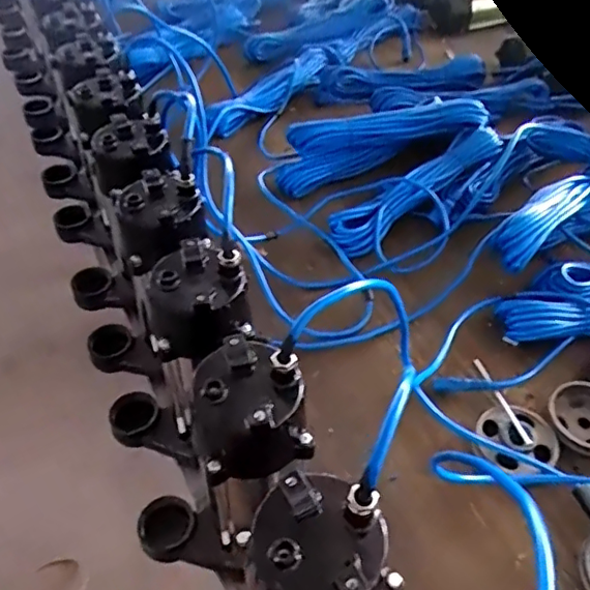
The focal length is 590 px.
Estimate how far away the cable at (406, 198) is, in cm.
94.9
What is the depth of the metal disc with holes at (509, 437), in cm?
65.3
